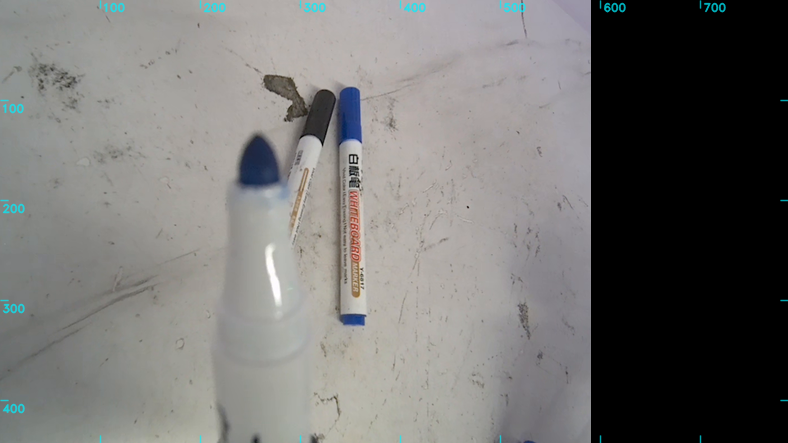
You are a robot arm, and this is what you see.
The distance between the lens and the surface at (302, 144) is 21 centimeters.
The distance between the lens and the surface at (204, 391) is 16 centimeters.
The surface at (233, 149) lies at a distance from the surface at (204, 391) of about 11 centimeters.
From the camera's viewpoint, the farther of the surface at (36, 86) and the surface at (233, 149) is the surface at (233, 149).
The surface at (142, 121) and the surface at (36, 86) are 4 centimeters apart.
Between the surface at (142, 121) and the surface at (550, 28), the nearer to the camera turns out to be the surface at (142, 121).
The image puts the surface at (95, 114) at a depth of 16 centimeters.
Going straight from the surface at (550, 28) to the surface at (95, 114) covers 53 centimeters.
